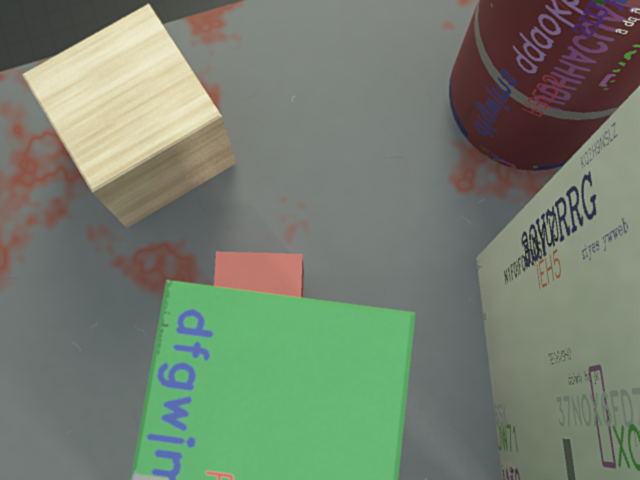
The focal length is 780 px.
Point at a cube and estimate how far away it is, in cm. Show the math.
Location: (133, 116)
Endpoints: (87, 38), (181, 195)
Apparent size = √((181 − 87)² + (195 − 38)²) = 183 px
True size ≈ 6.9 cm
Depth = focal length × true size / apparent size = 780 × 6.9 / 183 = 29.4 cm
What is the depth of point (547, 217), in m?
0.217
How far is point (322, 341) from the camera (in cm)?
12.8
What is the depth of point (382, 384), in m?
0.127
